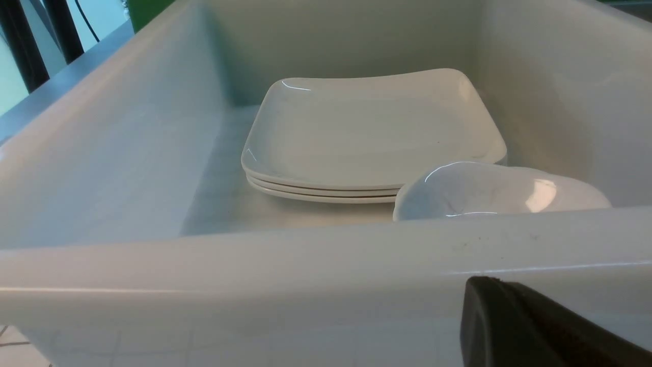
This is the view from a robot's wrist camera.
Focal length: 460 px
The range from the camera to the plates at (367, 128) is 49 centimetres.
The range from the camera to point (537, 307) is 10 centimetres.
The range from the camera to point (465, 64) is 59 centimetres.
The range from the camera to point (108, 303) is 14 centimetres.
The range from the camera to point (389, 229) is 15 centimetres.
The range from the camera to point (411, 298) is 14 centimetres.
